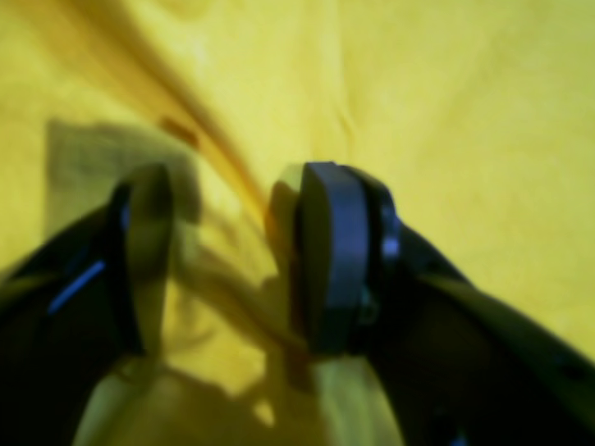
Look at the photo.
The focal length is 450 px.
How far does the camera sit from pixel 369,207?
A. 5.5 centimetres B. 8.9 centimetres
B.
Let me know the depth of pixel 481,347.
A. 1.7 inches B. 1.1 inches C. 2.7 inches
C.
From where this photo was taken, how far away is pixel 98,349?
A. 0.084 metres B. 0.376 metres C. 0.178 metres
A.
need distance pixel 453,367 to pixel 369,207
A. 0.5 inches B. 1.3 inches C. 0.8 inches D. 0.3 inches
B.
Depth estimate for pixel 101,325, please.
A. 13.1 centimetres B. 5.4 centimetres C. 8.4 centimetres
C.
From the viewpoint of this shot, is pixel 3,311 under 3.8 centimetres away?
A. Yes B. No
B.
